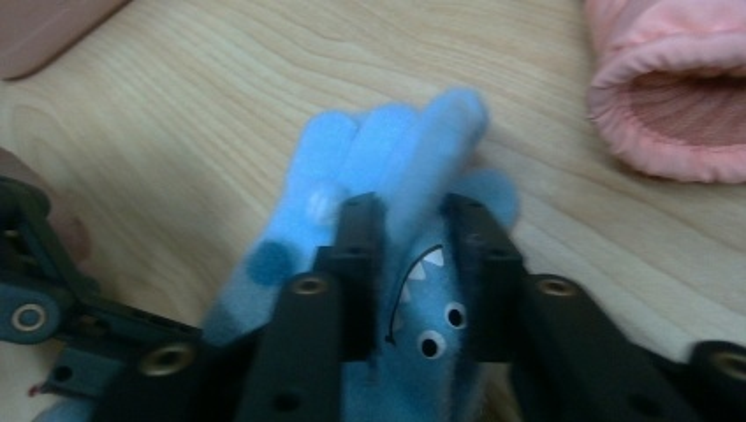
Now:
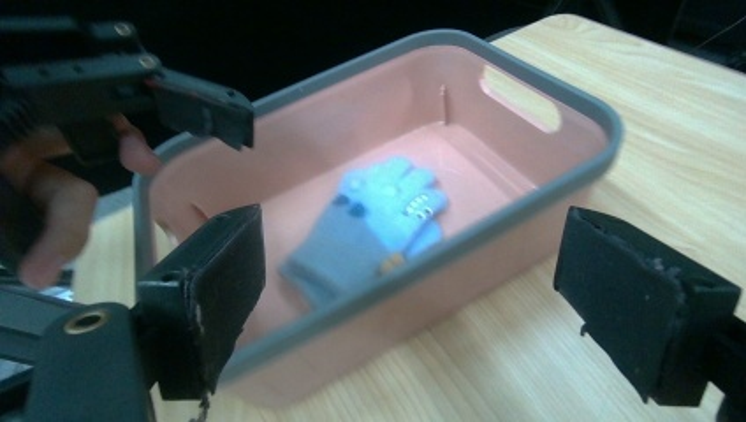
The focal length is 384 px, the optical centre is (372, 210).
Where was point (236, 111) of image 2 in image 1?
moved
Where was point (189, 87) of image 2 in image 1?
moved
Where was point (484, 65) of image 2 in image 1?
out of view
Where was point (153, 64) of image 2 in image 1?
moved
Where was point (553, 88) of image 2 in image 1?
out of view
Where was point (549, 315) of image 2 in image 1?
out of view
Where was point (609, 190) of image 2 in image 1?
out of view
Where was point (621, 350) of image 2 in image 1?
on the gripper
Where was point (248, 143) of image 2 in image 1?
moved
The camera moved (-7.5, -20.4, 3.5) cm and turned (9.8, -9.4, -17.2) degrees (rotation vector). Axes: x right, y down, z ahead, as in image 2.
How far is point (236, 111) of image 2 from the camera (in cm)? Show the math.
Match in image 1: it moved, so can't triangulate
Depth ≈ 15.6 cm
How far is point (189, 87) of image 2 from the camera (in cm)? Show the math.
Match in image 1: it moved, so can't triangulate
Depth ≈ 15.2 cm
